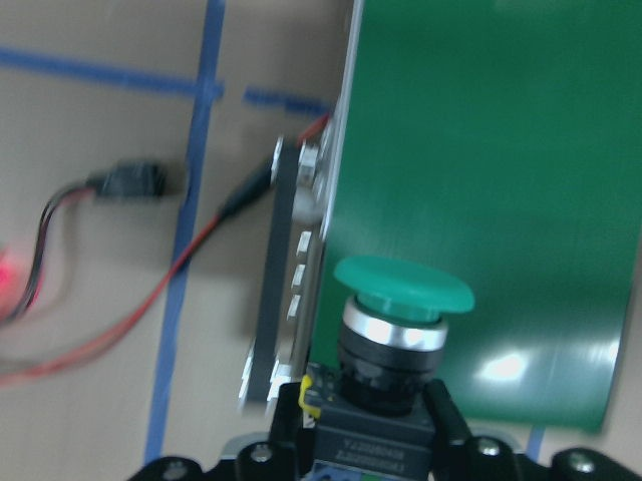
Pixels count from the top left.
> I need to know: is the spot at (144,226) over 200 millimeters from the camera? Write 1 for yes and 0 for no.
1
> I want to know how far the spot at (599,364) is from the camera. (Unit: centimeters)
The depth is 20.4 centimeters.
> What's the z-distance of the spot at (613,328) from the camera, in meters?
I'd estimate 0.203 meters.
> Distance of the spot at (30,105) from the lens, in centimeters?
Close to 25.0 centimeters.
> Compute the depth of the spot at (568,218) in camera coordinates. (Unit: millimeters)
Approximately 198 millimeters.
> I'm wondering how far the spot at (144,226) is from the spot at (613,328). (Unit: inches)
Somewhere around 9.5 inches.
